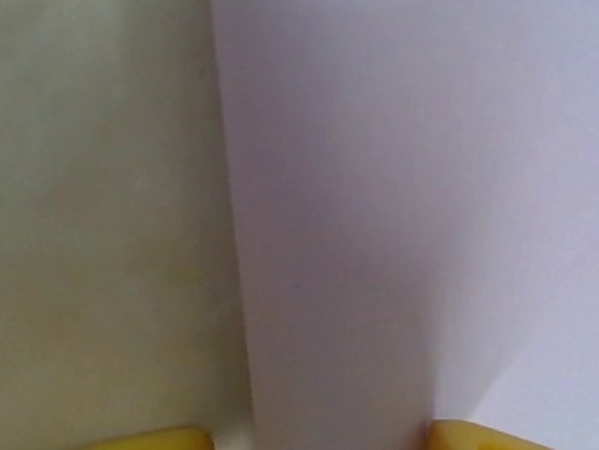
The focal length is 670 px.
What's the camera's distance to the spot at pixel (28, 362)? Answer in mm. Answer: It's about 77 millimeters away.
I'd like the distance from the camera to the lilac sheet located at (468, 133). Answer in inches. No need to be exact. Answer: 4 inches, roughly.
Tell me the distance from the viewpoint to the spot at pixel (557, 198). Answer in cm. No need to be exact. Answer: Depth: 10 centimeters.
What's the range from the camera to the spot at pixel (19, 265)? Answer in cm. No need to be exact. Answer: It's 7 centimeters away.
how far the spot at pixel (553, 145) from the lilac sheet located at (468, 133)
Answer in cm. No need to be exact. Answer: ~2 centimeters
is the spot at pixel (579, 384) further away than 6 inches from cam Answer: No.
